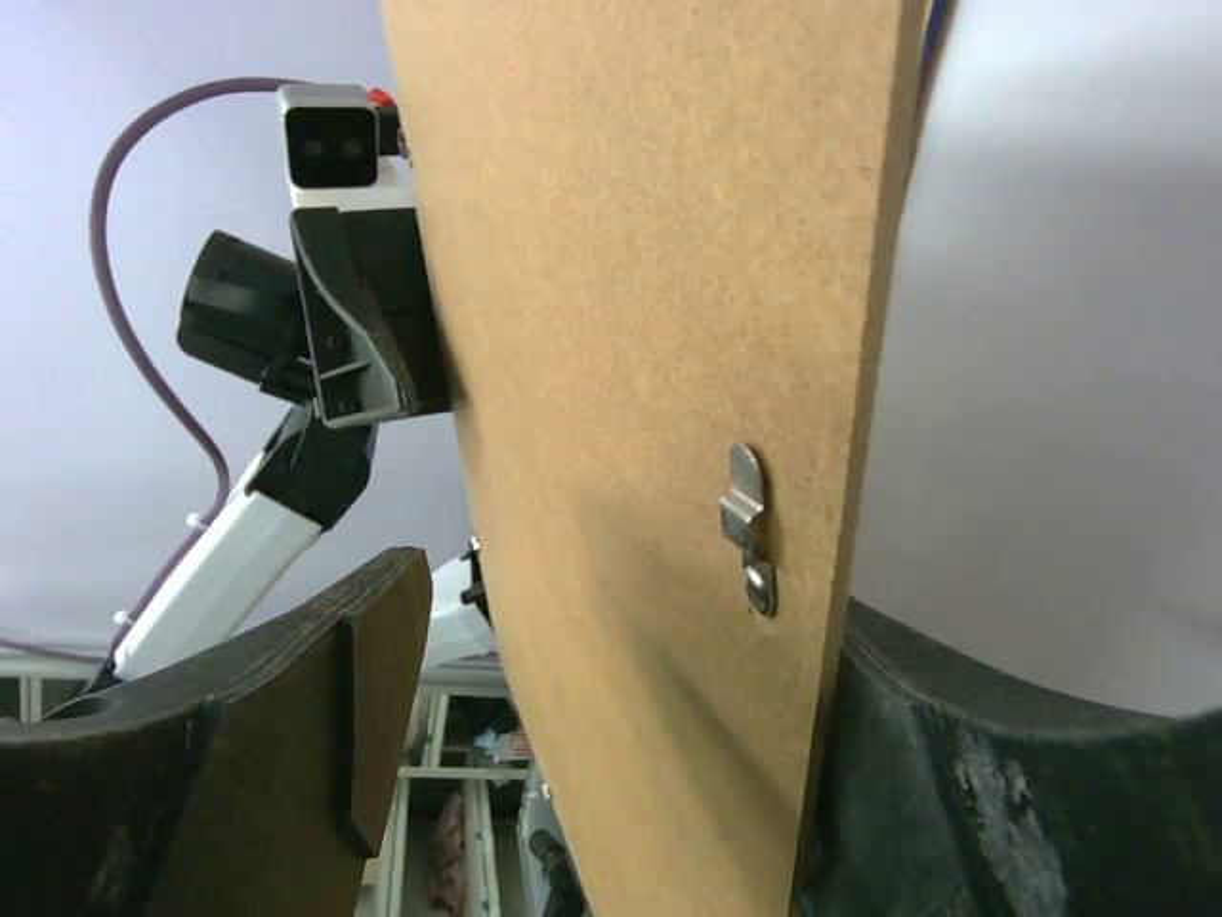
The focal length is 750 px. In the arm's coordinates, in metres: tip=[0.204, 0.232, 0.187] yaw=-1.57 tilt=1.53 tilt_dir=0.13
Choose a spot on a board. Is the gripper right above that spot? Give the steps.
Board: pixel (718, 300)
Where the gripper would land: right of the picture
Error right in the picture: about 0.077 m, after correcting for the viewing angle (in raw pixels, the point is left of the landing spot)
Error up in the picture: about -0.003 m
Picture right, in the arm's axes = (cos(yaw), sin(yaw)) = (cos(-1.57), sin(-1.57)) = (0.001, -1.000)
Picture up, in the arm's axes = (-sin(yaw), cos(yaw)) = (1.000, 0.001)
Move = error right * picture right + error up * picture up = 0.077 * (0.001, -1.000) + (-0.003) * (1.000, 0.001) = (-0.003, -0.077) m
New position = tip + move = (0.204, 0.232) + (-0.003, -0.077) = (0.201, 0.155) m
Distance to move = sqrt((-0.003)^2 + (-0.077)^2) = 0.077 m
Lined up (within 0.02 m)? 0.077 >= 0.02, so no
